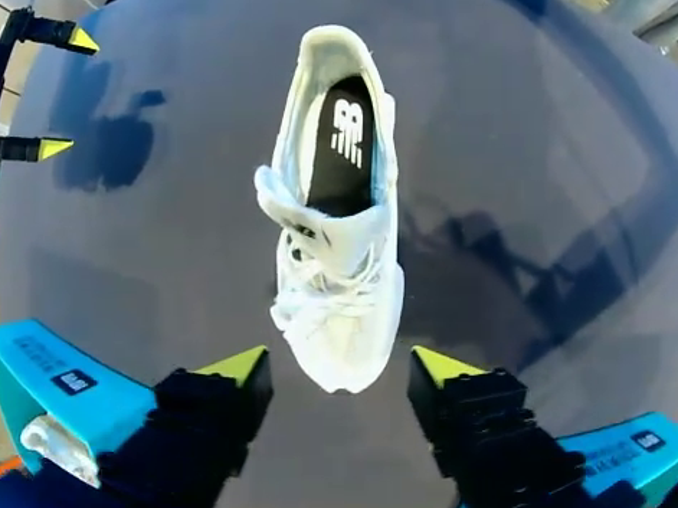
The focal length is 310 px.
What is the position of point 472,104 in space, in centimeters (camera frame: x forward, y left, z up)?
(26.6, -13.9, 15.3)

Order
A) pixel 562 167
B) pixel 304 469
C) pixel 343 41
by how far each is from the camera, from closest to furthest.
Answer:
1. pixel 343 41
2. pixel 562 167
3. pixel 304 469

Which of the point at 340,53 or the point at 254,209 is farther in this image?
the point at 254,209

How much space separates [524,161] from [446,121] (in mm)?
93

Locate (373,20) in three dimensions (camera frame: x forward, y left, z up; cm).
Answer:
(27.2, -3.9, 26.6)

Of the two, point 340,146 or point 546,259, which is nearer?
point 340,146

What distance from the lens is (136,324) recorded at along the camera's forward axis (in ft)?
1.028

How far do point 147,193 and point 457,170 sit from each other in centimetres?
34.5

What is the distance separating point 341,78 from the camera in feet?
0.742

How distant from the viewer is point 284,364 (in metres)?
0.294

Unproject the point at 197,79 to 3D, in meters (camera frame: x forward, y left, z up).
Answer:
(0.296, 0.173, 0.208)

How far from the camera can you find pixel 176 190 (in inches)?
11.86

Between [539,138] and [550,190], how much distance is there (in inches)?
2.27

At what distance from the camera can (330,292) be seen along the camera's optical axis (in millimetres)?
207

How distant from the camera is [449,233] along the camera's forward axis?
27.4 cm

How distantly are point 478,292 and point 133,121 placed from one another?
461 mm

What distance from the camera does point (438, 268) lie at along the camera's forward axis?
0.905ft

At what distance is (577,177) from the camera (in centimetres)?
25.5

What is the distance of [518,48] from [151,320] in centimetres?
55.1

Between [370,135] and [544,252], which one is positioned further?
[544,252]

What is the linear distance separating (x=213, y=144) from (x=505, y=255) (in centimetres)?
32.5

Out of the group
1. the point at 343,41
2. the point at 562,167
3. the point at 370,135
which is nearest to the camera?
the point at 343,41

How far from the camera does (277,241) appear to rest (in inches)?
11.44
